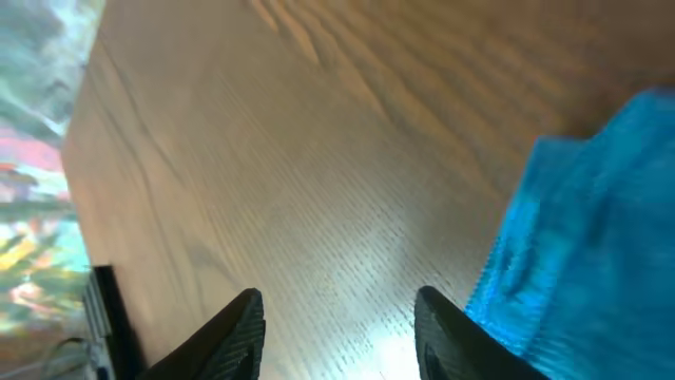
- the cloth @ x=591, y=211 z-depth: 14.0 centimetres
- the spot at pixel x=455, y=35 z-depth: 18.3 centimetres
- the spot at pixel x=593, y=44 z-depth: 14.5 centimetres
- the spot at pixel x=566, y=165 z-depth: 14.7 centimetres
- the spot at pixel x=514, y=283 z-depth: 15.5 centimetres
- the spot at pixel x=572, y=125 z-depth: 14.8 centimetres
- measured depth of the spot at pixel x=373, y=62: 21.4 centimetres
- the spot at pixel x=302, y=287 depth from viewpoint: 24.0 centimetres
